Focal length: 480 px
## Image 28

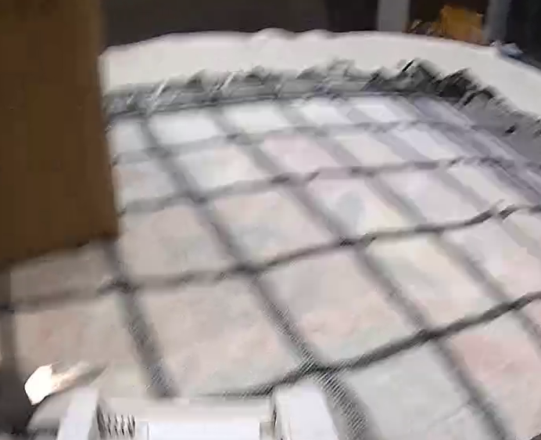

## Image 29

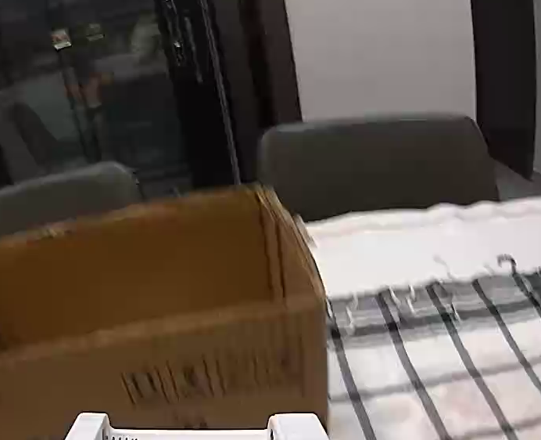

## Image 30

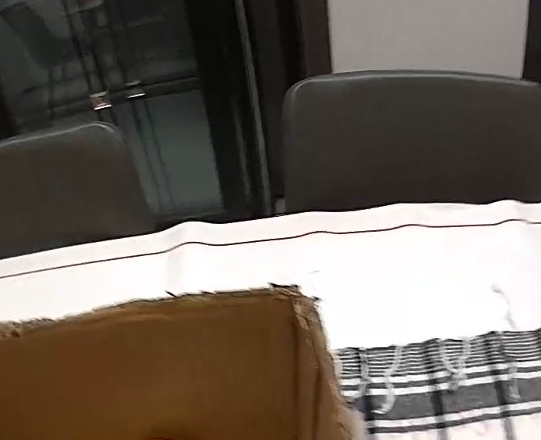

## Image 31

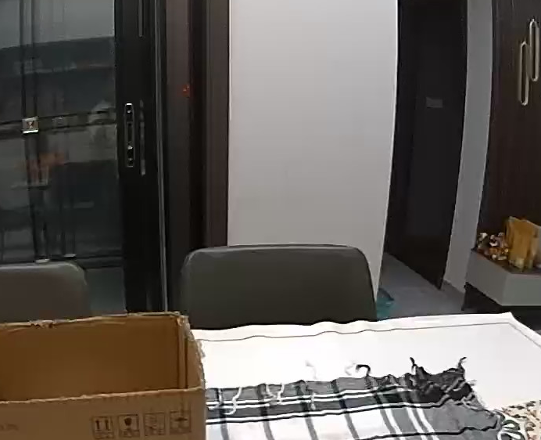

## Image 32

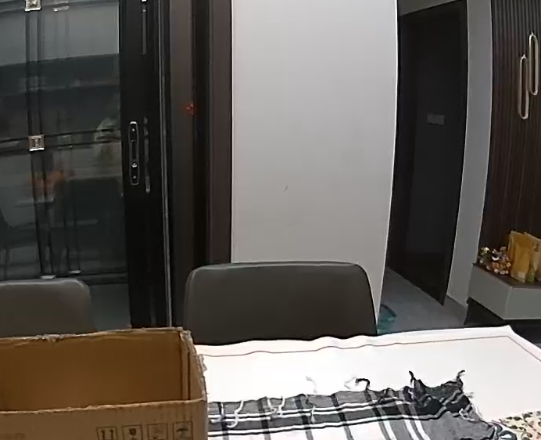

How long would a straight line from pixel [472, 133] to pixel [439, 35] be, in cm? That's roughly 81.8 centimeters.
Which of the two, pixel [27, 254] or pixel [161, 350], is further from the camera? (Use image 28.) It's pixel [27, 254].
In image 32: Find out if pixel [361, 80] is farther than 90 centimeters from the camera yes
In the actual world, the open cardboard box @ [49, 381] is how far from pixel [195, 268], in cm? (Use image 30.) Best guess: 23.5 centimeters.
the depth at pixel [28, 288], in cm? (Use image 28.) About 18.3 centimeters from the camera.
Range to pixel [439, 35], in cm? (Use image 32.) That's 318.2 centimeters.
